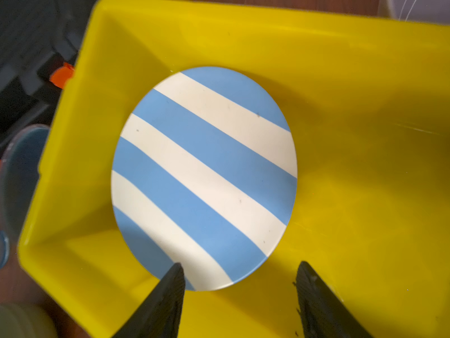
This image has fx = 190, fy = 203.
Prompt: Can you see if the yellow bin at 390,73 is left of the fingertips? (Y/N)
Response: N.

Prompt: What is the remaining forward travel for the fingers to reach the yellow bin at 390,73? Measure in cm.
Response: 6.1cm forward.

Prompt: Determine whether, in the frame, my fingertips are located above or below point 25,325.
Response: Above.

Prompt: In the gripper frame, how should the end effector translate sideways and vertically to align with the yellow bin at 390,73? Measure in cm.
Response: 9.2cm right / 8.2cm up.

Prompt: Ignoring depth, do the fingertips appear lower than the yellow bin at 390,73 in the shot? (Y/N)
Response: Y.

